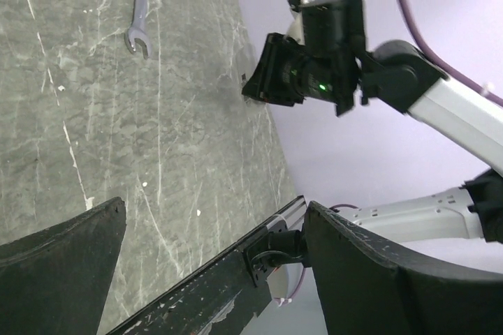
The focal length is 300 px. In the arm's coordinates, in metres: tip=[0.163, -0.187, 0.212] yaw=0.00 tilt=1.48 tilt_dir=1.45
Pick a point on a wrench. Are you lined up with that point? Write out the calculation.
Wrench: pixel (136, 34)
Where the gripper would land if lowered vertically: (20, 257)
Gap right in the image ≈ 0.038 m
Gap up in the image ≈ 0.322 m
Image right, in the arm's axes = (cos(yaw), sin(yaw)) = (cos(0.00), sin(0.00)) = (1.000, 0.000)
Image up, in the arm's axes = (-sin(yaw), cos(yaw)) = (0.000, 1.000)
Move = gap right · image right + gap up · image up = 0.038 · (1.000, 0.000) + 0.322 · (0.000, 1.000) = (0.038, 0.322) m
Goal = tip + move = (0.163, -0.187) + (0.038, 0.322) = (0.201, 0.135) m
Length of the move = √(0.038² + 0.322²) = 0.324 m
Lined up (within 0.02 m)? 0.324 ≥ 0.02, so no
